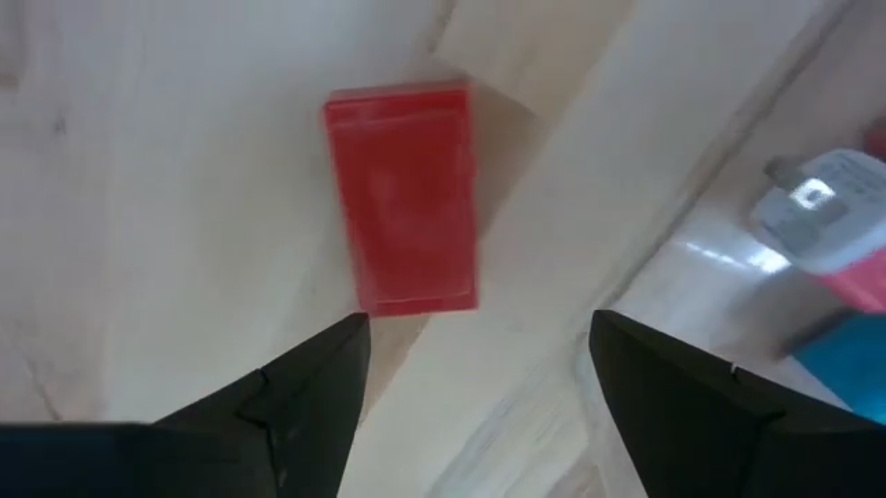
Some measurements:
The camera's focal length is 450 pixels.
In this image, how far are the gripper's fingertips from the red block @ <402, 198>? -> 1.6 in
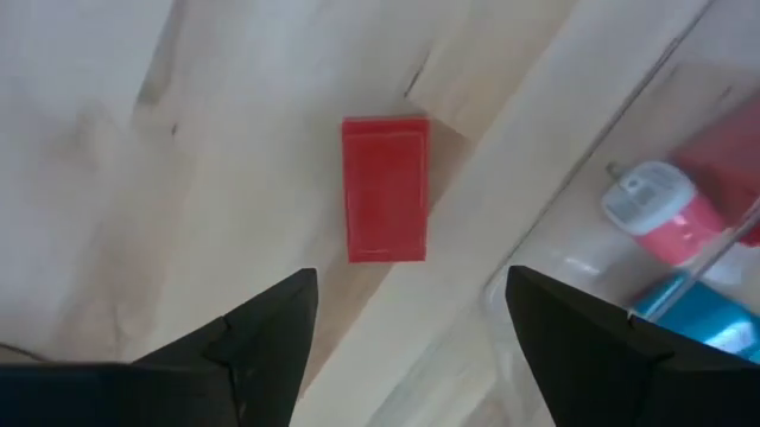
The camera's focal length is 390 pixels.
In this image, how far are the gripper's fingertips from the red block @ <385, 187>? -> 2.5 in
